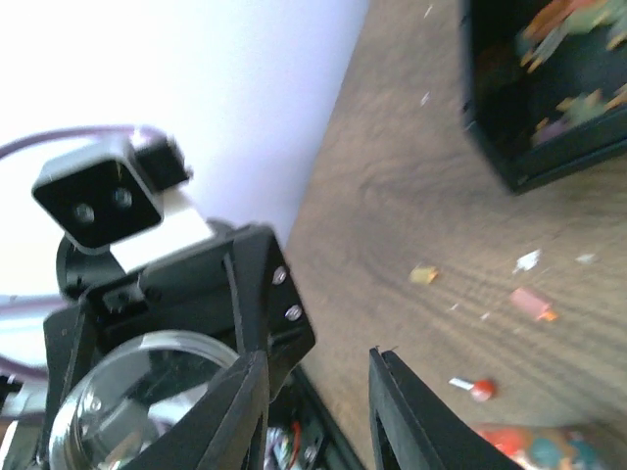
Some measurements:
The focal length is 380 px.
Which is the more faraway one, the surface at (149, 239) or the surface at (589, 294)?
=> surface at (589, 294)
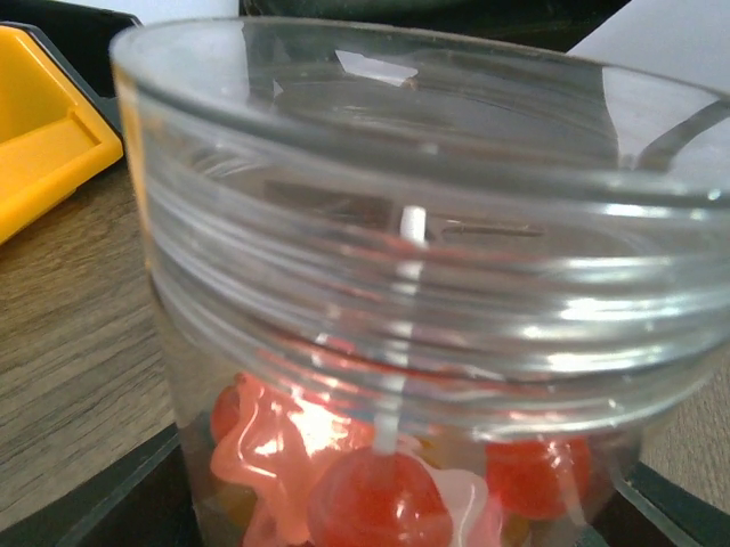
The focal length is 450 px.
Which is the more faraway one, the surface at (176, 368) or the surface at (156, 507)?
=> surface at (176, 368)
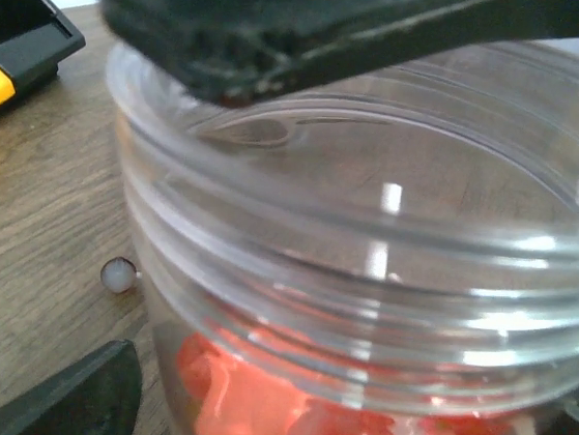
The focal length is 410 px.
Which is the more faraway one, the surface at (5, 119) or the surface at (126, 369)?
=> surface at (5, 119)
